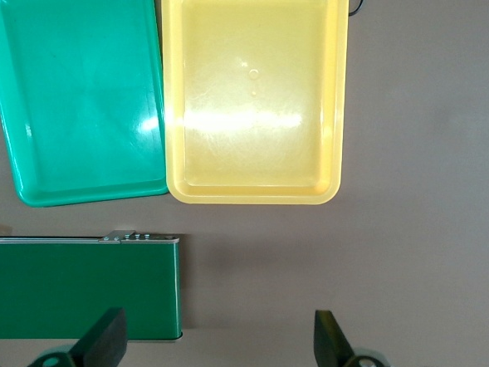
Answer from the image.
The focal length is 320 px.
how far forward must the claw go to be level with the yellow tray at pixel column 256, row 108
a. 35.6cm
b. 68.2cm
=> a.
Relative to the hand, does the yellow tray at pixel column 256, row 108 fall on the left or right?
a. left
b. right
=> b.
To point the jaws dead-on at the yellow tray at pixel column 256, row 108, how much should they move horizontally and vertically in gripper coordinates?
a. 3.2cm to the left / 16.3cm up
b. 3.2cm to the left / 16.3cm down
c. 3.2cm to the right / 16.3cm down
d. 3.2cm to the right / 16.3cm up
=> d.
